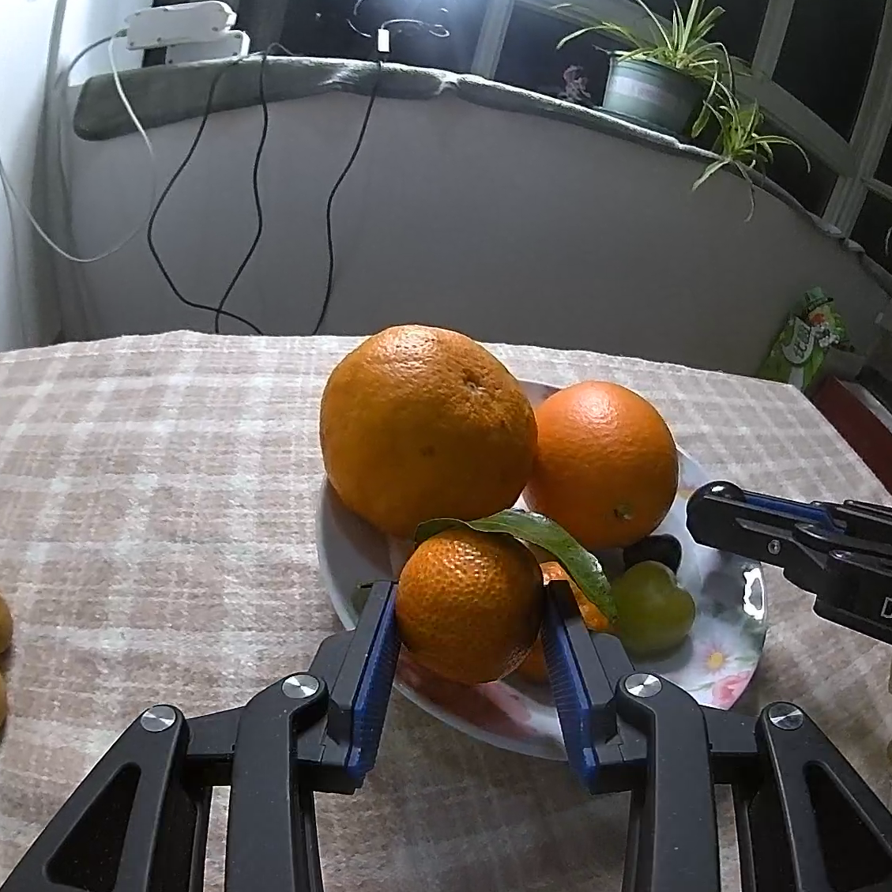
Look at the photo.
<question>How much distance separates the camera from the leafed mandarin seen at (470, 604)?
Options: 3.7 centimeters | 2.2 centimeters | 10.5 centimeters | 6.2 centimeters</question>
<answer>10.5 centimeters</answer>
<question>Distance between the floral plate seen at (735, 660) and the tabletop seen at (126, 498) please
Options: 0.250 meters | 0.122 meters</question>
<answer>0.250 meters</answer>
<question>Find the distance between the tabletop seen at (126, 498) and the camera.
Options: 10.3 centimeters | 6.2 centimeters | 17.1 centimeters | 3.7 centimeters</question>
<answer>17.1 centimeters</answer>
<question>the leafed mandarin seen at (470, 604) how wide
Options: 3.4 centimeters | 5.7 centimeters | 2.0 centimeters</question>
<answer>3.4 centimeters</answer>
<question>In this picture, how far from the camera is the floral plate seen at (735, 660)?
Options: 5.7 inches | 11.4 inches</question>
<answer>5.7 inches</answer>
